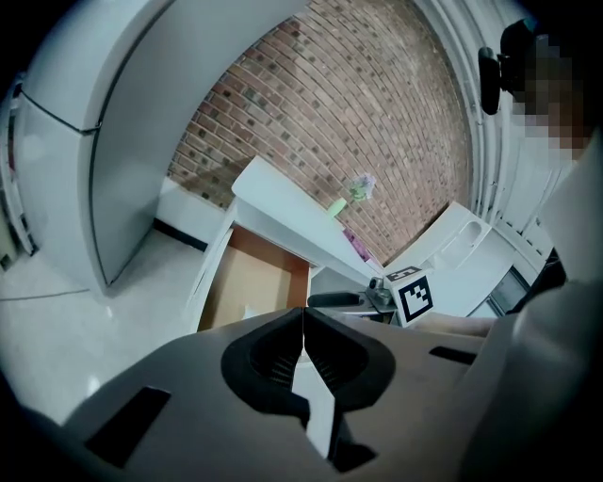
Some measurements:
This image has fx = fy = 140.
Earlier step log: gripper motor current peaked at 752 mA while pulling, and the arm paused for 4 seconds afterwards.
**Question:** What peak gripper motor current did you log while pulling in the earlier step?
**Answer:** The gripper motor current peaked at 752 mA.

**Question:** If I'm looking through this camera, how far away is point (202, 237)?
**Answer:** 88.7 cm

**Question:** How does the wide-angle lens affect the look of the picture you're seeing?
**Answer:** The view is bent in a fisheye style, with dark, rounded corners.

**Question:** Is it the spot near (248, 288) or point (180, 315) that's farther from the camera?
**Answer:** Point (180, 315)

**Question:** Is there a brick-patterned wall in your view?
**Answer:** Yes, there is.

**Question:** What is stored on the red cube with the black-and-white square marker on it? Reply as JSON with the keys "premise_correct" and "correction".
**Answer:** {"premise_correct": false, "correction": "The block with the black-and-white square marker is white, not red."}

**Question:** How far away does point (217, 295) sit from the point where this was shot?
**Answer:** 35.2 cm

